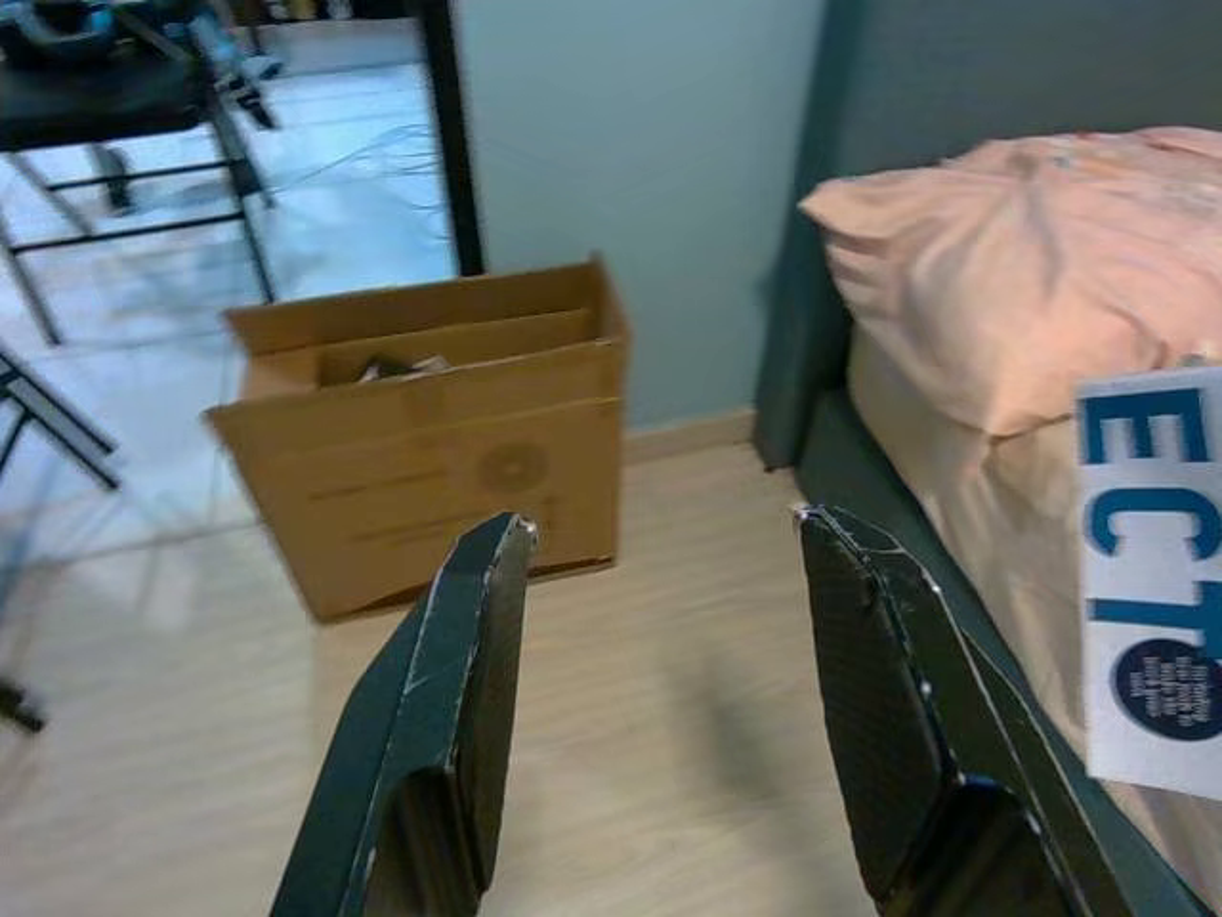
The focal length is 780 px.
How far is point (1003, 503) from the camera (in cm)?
75.6
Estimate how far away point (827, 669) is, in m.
0.095
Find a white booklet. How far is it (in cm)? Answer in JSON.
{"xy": [1148, 428], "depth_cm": 30.5}
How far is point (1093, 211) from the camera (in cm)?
74.6
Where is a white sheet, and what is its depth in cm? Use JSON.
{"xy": [999, 497], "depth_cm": 76.1}
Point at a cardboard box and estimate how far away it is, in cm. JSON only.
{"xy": [367, 476], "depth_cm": 84.6}
